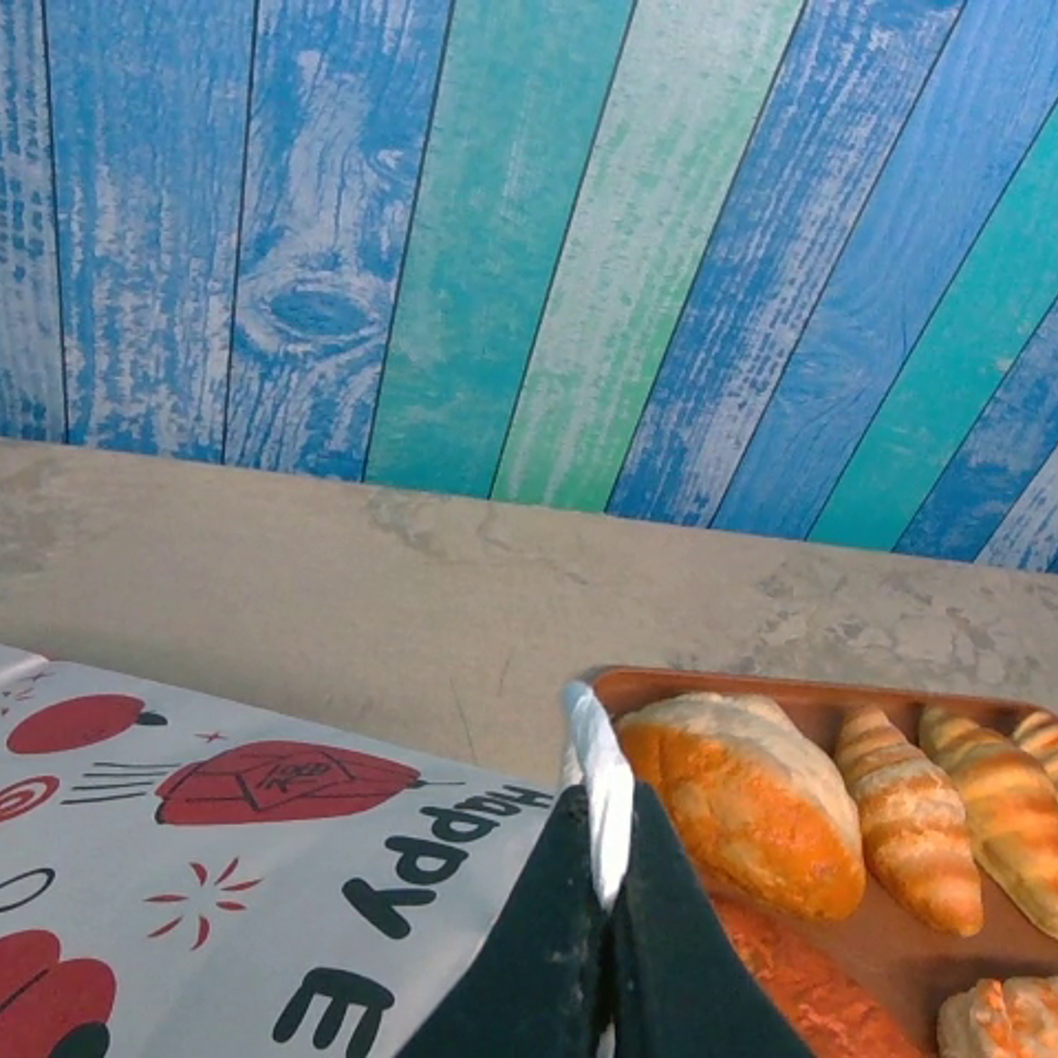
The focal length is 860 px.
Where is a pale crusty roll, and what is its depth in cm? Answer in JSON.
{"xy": [909, 799], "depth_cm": 47.1}
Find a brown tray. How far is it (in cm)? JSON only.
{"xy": [909, 964], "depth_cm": 44.2}
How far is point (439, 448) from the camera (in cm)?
62.4
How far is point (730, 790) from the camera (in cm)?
42.8
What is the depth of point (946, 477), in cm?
74.5
